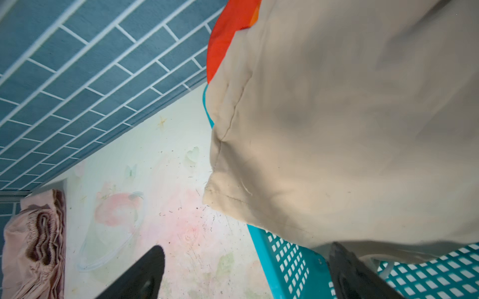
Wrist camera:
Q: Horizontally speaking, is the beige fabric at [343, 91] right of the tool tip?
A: yep
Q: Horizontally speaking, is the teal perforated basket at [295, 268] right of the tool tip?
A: yep
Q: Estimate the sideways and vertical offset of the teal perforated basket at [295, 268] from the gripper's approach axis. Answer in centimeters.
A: right 6.6cm and down 12.6cm
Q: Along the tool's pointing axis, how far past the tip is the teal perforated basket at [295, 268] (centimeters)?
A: 6.6cm
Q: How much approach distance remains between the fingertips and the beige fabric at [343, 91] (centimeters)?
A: 10.8cm
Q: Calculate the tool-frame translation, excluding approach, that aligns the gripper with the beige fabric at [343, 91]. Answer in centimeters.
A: right 9.9cm and up 6.5cm
